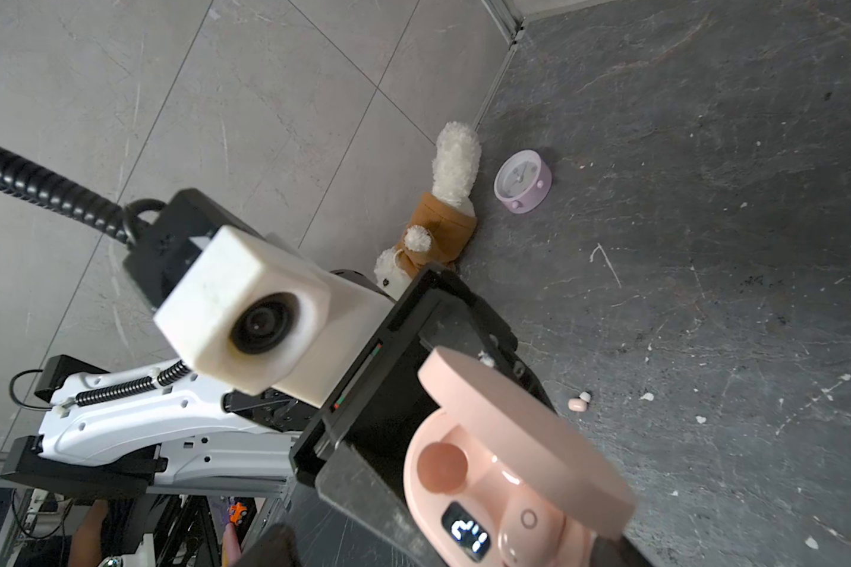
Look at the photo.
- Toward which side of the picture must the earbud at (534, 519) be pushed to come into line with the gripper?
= left
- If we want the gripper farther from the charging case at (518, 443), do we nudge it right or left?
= left
